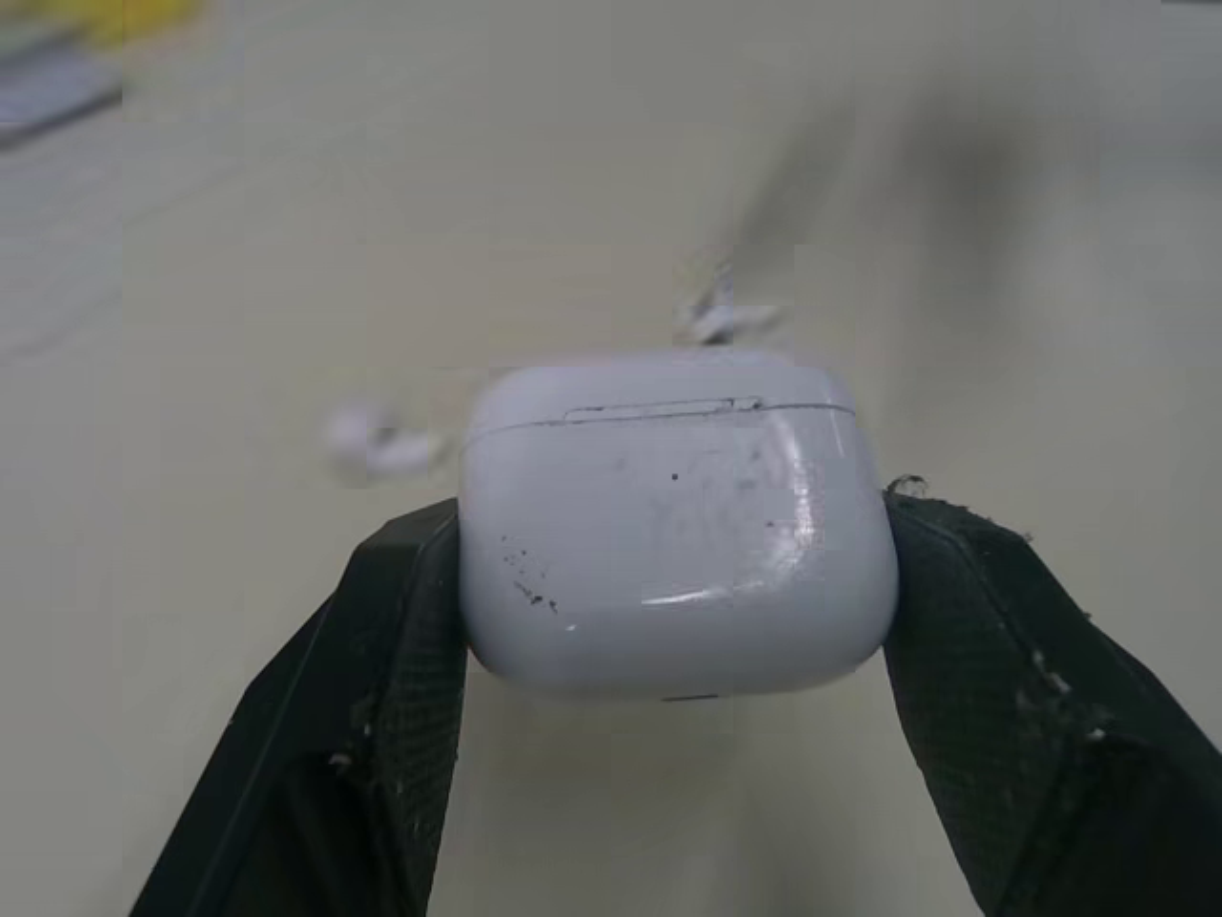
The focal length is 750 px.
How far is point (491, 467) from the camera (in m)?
0.090
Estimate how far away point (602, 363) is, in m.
0.098
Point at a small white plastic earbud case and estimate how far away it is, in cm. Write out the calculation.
Pixel: (676, 533)
Edges: (461, 540), (883, 510)
Span in pixels = √((883 − 461)² + (540 − 510)²) = 423 px
True span ≈ 4.9 cm
Depth = focal length × true span ÷ span in pixels = 750 × 4.9 ÷ 423 = 8.7 cm
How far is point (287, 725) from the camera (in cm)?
6.2
